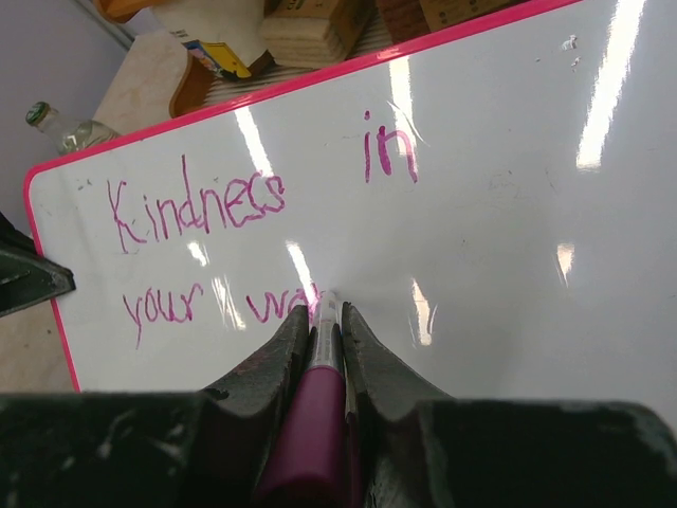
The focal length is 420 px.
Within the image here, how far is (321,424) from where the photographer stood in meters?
0.071

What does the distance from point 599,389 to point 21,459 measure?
0.197 m

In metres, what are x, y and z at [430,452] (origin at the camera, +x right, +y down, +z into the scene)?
(0.008, 0.017, 0.036)

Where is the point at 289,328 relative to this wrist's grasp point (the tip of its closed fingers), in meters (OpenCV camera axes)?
(-0.010, 0.000, -0.030)

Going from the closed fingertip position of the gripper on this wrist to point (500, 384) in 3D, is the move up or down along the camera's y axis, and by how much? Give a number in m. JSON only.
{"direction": "down", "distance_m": 0.038}

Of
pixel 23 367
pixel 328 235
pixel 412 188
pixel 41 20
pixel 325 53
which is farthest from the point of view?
pixel 41 20

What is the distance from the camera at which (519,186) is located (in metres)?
0.172

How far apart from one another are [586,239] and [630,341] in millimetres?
44

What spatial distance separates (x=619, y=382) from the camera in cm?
16.7

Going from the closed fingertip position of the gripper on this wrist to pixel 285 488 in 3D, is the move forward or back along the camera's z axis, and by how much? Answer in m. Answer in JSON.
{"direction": "back", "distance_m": 0.091}

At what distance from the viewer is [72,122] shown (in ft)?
1.437

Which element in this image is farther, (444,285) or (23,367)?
(23,367)

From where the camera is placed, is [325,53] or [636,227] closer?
[636,227]

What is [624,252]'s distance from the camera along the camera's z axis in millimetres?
160

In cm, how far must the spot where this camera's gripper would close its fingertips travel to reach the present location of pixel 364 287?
6.4

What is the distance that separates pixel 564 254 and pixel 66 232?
325 mm

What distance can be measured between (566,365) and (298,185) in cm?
15.0

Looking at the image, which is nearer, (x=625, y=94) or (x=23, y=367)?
(x=625, y=94)

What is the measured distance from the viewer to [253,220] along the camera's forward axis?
0.232 m

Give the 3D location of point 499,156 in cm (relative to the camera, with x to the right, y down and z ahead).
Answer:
(6.8, -4.3, 17.3)

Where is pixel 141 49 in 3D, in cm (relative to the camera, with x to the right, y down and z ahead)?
(-37.0, -39.0, 76.8)

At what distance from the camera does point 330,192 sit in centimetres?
20.9

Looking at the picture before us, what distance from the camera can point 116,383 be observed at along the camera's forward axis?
0.309 metres

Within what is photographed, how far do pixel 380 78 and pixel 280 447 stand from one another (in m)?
0.170

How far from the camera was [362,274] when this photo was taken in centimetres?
20.9

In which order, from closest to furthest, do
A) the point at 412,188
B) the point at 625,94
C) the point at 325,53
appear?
the point at 625,94 → the point at 412,188 → the point at 325,53

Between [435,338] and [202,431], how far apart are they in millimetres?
173
